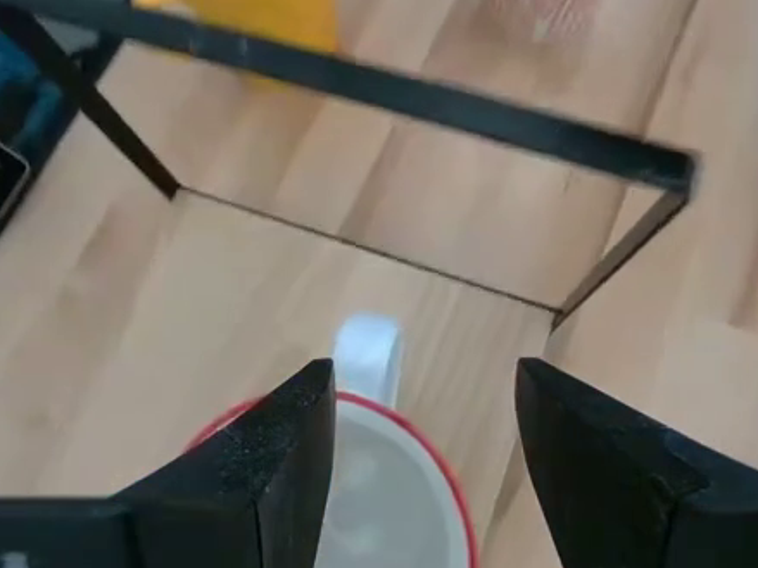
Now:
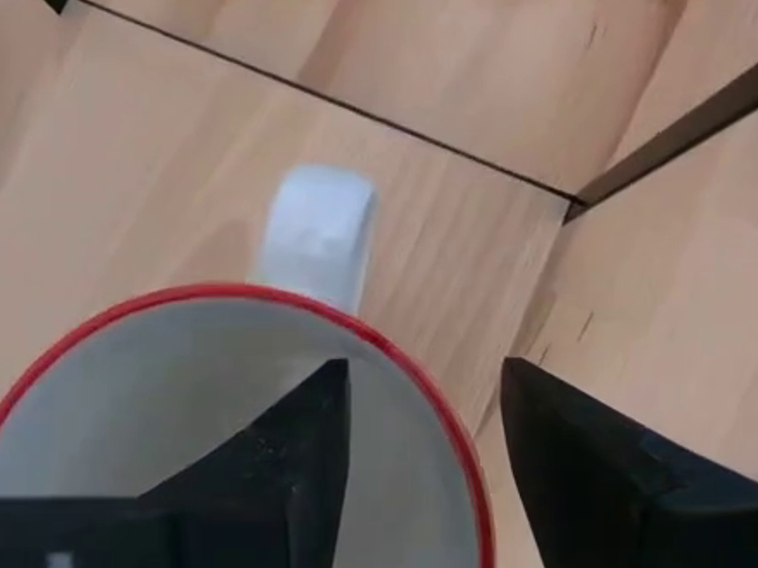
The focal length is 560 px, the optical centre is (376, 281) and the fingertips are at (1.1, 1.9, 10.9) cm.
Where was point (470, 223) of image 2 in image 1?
[478, 335]
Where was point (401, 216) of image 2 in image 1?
[425, 333]
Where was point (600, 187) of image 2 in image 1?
[573, 299]
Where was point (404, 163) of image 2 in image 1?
[426, 292]
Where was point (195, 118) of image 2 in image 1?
[268, 269]
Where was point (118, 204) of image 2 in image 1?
[213, 335]
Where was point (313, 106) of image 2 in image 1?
[353, 254]
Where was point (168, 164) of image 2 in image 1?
[248, 304]
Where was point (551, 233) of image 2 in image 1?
[541, 340]
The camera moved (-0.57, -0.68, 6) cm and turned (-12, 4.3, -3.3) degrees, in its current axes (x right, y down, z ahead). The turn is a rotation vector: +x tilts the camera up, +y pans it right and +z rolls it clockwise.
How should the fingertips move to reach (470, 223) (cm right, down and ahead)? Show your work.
In image 1: (478, 335)
Lens distortion: small
Corrected for the turn = (478, 335) rotated by (12, -4.3, 3.3) degrees = (435, 222)
Disparity in x = 435 − 470 = -35 px
Pixels from centre = 435 − 376 = 59 px
Depth = (focal length × move right − pixels from centre × move ahead) ÷ disparity = (560 × (-0.57) − 59 × 6) ÷ (-35) = (-319.2 − 354) ÷ (-35) = -673.2 ÷ (-35) = 19.2 cm
Right of the camera = (x − centre x) × depth ÷ focal length = (470 − 376) × 19.2 ÷ 560 = 3.2 cm
Down from the camera = (y − centre y) × depth ÷ focal length = (223 − 281) × 19.2 ÷ 560 = -2.0 cm
Offset = (right, down, depth) − fingertips = (3.2, -2.0, 19.2) − (1.1, 1.9, 10.9) = (2.1, -3.9, 8.3) cm
Is that point where the fingertips would close? no
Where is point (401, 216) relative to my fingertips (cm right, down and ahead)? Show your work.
In image 1: (425, 333)
Lens distortion: small
Corrected for the turn = (425, 333) rotated by (12, -4.3, 3.3) degrees = (383, 217)
Disparity in x = 383 − 401 = -18 px
Pixels from centre = 383 − 376 = 7 px
Depth = (focal length × move right − pixels from centre × move ahead) ÷ disparity = (560 × (-0.57) − 7 × 6) ÷ (-18) = (-319.2 − 42) ÷ (-18) = -361.2 ÷ (-18) = 20.1 cm
Right of the camera = (x − centre x) × depth ÷ focal length = (401 − 376) × 20.1 ÷ 560 = 0.9 cm
Down from the camera = (y − centre y) × depth ÷ focal length = (216 − 281) × 20.1 ÷ 560 = -2.3 cm
Offset = (right, down, depth) − fingertips = (0.9, -2.3, 20.1) − (1.1, 1.9, 10.9) = (-0.2, -4.2, 9.2) cm
Is that point where the fingertips would close? no
